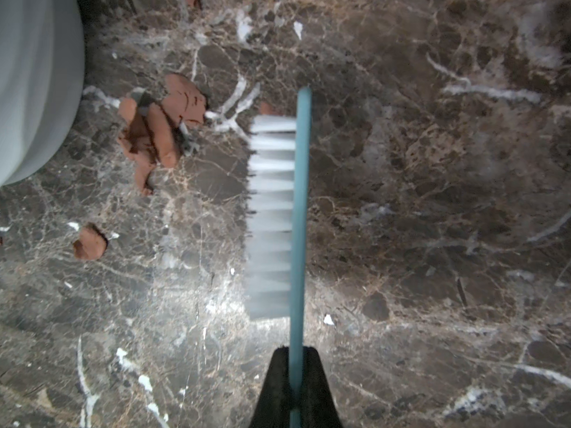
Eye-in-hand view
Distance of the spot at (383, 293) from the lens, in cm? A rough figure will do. 14 centimetres
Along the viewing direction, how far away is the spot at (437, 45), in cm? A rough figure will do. 13 centimetres
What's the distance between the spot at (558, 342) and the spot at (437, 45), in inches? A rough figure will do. 7 inches
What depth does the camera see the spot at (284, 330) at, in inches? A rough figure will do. 6 inches
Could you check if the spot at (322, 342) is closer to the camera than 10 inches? yes
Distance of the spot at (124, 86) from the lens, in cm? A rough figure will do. 15 centimetres
